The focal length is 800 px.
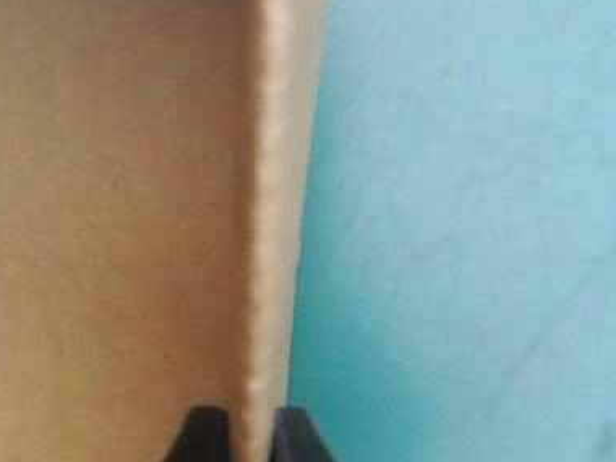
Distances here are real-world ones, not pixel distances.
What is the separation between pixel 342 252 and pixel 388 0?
0.237 ft

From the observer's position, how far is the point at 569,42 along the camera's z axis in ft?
0.756

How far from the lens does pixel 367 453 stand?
0.225 meters

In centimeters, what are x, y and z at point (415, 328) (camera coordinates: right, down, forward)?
(3.0, 2.7, 22.7)

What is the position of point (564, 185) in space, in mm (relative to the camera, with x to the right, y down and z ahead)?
(70, -12, 228)

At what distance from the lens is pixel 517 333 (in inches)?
8.91

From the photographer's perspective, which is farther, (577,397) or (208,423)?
(577,397)

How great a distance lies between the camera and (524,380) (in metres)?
0.226

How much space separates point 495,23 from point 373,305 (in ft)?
0.280

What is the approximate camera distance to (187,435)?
105 millimetres

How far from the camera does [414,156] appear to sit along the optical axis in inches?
9.05

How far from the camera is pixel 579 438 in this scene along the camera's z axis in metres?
0.224

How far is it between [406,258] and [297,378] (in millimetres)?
46

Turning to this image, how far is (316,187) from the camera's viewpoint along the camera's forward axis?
230mm

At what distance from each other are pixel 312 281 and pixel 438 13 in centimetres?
8.3

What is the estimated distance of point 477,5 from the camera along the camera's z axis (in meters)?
0.232

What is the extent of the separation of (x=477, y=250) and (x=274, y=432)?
0.132 m

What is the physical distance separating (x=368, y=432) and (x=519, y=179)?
8.2 cm

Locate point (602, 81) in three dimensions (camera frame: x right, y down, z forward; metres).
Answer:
(0.080, -0.041, 0.230)
